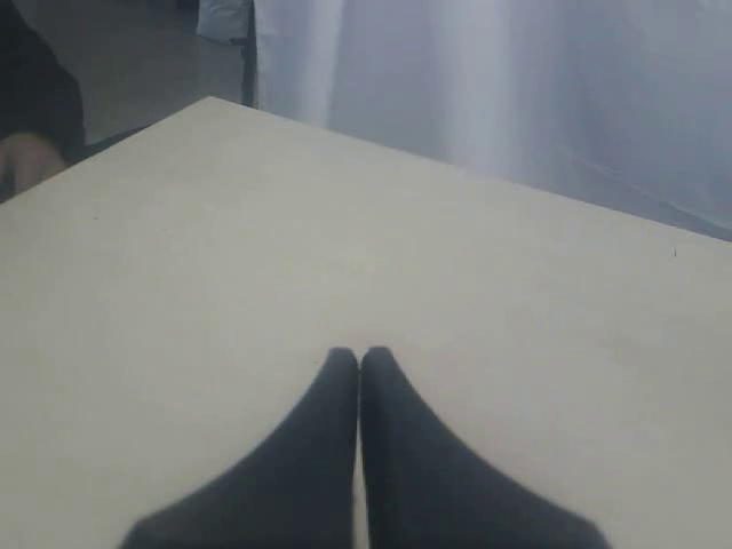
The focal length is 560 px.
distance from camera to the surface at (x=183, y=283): 40 centimeters
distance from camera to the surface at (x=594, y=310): 48 centimeters
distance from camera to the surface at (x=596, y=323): 46 centimeters
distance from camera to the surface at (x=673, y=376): 43 centimeters
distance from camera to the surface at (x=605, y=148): 73 centimeters
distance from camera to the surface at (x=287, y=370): 35 centimeters
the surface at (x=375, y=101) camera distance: 82 centimeters
